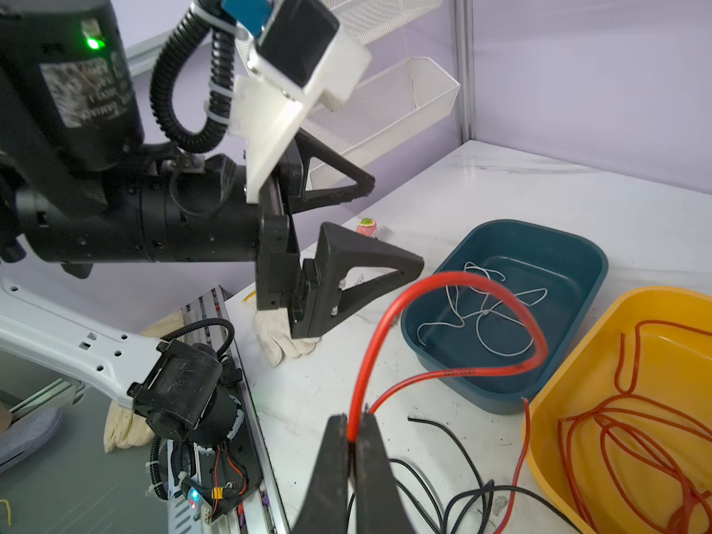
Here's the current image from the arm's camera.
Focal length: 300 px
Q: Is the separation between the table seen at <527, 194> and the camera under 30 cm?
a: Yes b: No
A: b
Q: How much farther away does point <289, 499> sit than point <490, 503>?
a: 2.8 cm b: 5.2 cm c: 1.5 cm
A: b
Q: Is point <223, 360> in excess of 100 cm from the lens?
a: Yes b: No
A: b
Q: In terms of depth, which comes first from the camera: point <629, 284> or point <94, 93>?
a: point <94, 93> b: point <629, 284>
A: a
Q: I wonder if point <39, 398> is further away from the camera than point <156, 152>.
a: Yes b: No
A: a
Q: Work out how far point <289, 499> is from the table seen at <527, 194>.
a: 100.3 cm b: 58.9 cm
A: b
